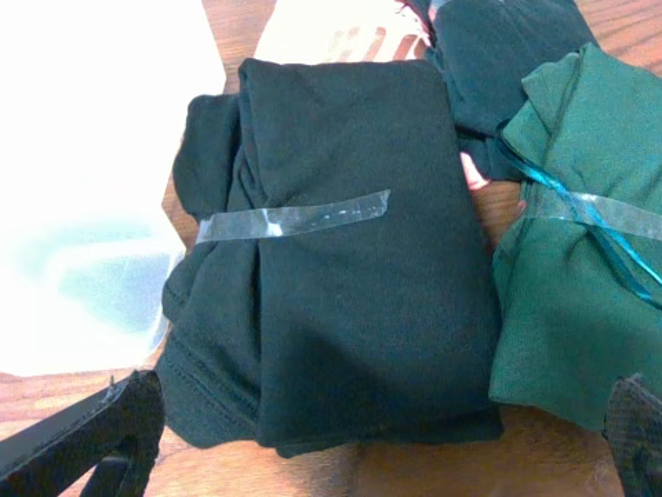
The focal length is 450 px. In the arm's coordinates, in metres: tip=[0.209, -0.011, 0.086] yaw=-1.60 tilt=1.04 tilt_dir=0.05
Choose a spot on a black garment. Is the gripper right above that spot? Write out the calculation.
Black garment: at (328, 352)
Where the gripper would land: (419, 479)
Error right in the picture ≈ -0.029 m
Error up in the picture ≈ 0.037 m
Picture right, in the arm's axes = (cos(yaw), sin(yaw)) = (cos(-1.60), sin(-1.60)) = (-0.029, -1.000)
Picture up, in the arm's axes = (-sin(yaw), cos(yaw)) = (1.000, -0.029)
Move = error right × picture right + error up × picture up = -0.029 × (-0.029, -1.000) + 0.037 × (1.000, -0.029) = (0.038, 0.028) m
Target = tip + move = (0.209, -0.011) + (0.038, 0.028) = (0.247, 0.017) m
Length of the move = √(0.038² + 0.028²) = 0.047 m
Lined up (within 0.02 m)? 0.047 ≥ 0.02, so no
